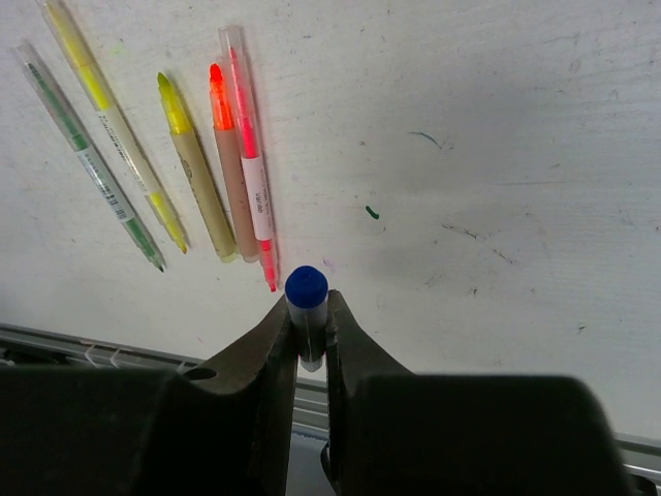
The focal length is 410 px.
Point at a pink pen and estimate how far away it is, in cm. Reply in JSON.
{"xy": [232, 57], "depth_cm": 16.1}
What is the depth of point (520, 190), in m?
0.16
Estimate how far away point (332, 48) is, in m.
0.15
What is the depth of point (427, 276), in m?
0.20
